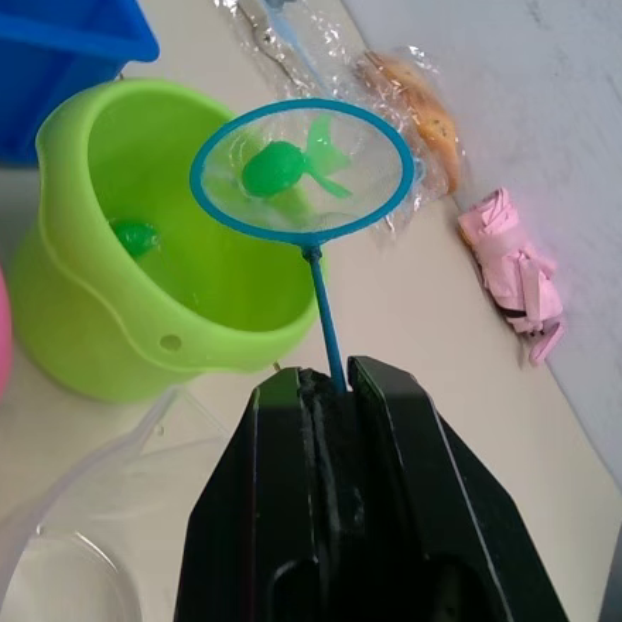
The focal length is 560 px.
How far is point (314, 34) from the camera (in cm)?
53.0
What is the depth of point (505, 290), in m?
0.594
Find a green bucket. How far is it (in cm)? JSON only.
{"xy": [119, 325], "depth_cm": 18.0}
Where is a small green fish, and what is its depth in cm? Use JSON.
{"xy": [279, 166], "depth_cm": 19.3}
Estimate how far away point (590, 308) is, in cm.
62.1
